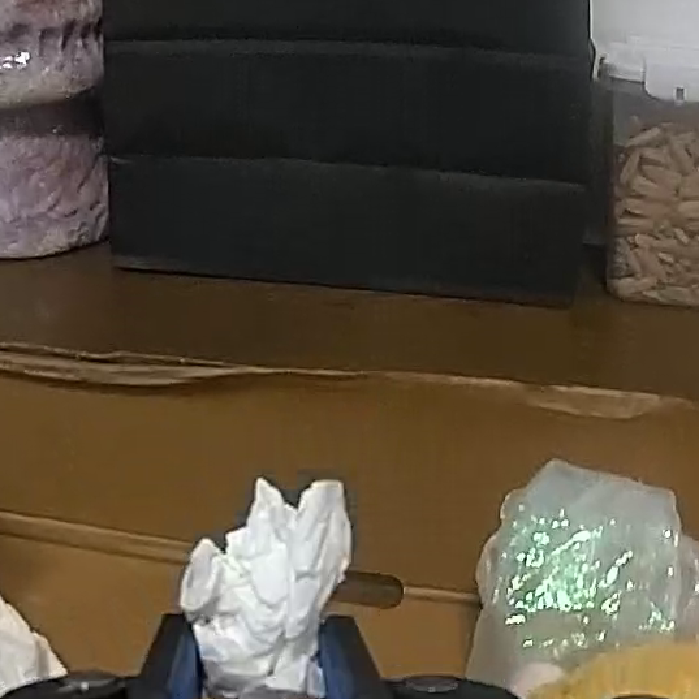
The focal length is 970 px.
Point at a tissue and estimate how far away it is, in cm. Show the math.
Location: (258, 594)
Edges: (181, 586), (321, 615)
Apparent size = √((321 - 181)² + (615 - 586)²) = 143 px
True size ≈ 2.0 cm
Distance = focal length · true size / apparent size = 970 · 2.0 / 143 = 13.6 cm
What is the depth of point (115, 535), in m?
0.295
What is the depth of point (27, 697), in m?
0.093
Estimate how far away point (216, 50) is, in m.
0.464
